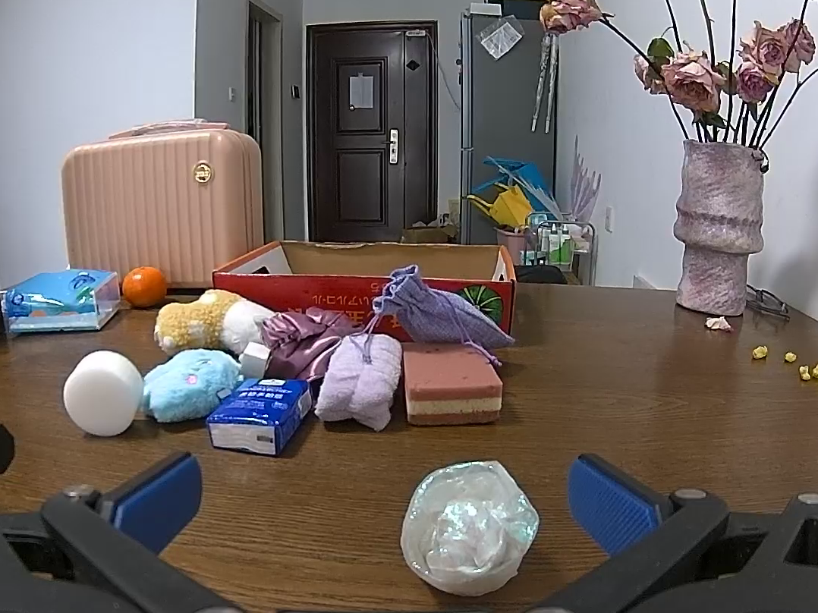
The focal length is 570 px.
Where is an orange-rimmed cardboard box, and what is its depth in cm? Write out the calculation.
Pixel: (319, 285)
Endpoints: (213, 272), (515, 290)
Span in the image = √((515 − 213)² + (290 − 272)²) = 303 px
True span ≈ 32.7 cm
Distance from the camera = focal length × true span ÷ span in the image = 570 × 32.7 ÷ 303 = 61.5 cm
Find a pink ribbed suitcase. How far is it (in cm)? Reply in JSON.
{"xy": [168, 196], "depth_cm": 75.6}
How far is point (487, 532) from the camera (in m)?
0.228
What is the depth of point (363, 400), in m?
0.403
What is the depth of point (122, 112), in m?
2.818
